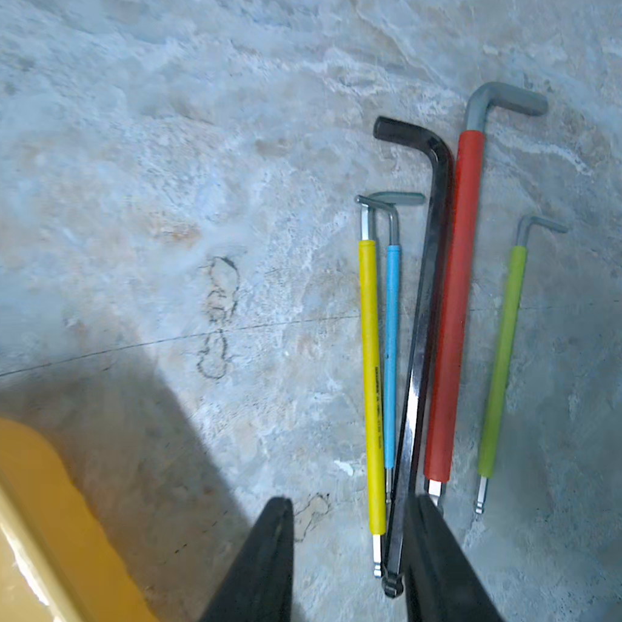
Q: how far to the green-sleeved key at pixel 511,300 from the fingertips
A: It measures 7.1 inches.
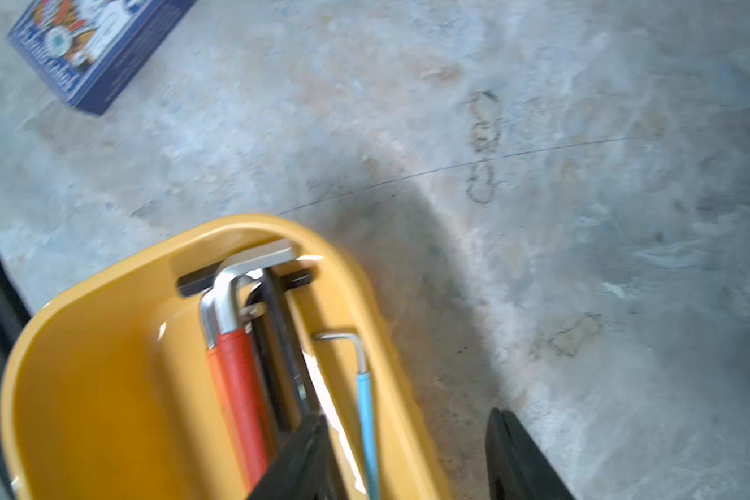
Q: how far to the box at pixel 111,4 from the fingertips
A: It measures 9.7 inches.
